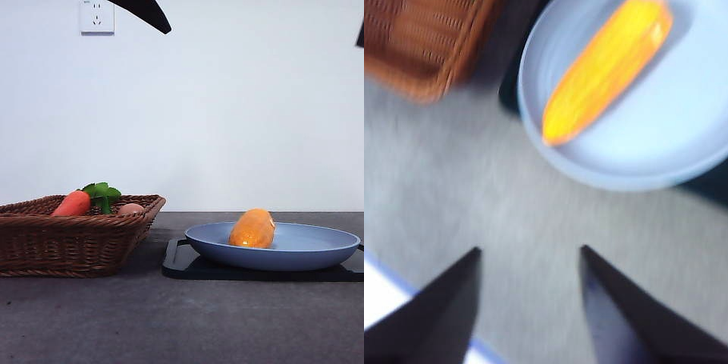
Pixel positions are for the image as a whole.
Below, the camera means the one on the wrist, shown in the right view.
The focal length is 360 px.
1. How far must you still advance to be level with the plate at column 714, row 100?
17.6 cm
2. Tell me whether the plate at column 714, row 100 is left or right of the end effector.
right
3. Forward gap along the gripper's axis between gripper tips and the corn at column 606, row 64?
18.1 cm
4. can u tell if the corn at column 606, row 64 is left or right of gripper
right
